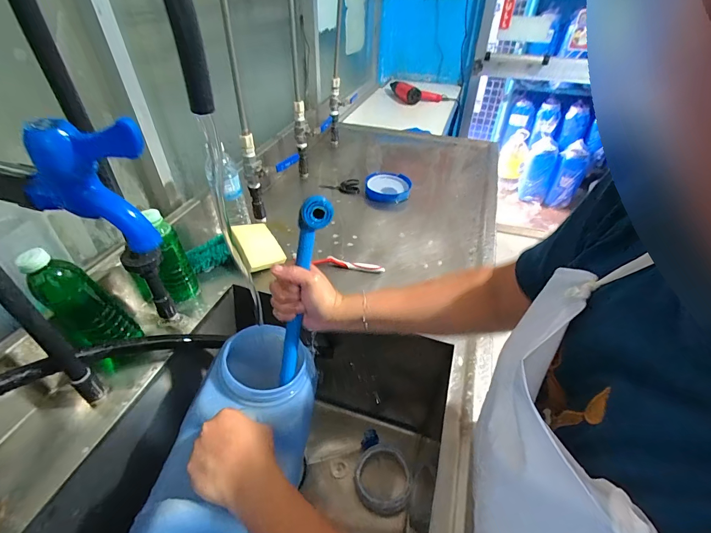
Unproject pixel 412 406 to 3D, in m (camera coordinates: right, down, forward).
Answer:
(0.136, 0.334, 0.827)

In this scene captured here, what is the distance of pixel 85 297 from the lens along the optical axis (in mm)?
466

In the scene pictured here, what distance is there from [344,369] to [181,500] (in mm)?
544

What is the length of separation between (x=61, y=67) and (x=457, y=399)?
23.84 inches

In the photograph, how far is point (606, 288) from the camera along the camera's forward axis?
0.22 m

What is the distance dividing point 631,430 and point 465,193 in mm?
860

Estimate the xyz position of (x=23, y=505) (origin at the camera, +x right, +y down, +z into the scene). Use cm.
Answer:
(-40.7, 29.3, 42.5)

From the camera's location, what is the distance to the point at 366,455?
29.56 inches

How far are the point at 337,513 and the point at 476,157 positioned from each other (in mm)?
1025

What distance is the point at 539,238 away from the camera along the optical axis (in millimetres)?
2230

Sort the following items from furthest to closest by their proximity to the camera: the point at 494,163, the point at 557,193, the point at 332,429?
the point at 557,193
the point at 494,163
the point at 332,429

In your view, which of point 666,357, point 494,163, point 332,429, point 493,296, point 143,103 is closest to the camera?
point 666,357

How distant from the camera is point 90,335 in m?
0.47

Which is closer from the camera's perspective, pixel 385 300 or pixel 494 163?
pixel 385 300

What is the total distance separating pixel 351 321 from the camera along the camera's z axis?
0.46m

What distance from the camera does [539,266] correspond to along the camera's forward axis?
0.34 m

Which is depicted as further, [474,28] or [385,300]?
[474,28]

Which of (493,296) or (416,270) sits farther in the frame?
(416,270)

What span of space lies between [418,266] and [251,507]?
510mm

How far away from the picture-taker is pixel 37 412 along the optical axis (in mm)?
464

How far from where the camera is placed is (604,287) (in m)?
0.23

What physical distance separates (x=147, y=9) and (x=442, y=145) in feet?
2.90

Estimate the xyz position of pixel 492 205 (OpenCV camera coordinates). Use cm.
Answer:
(35.7, -15.9, 90.1)
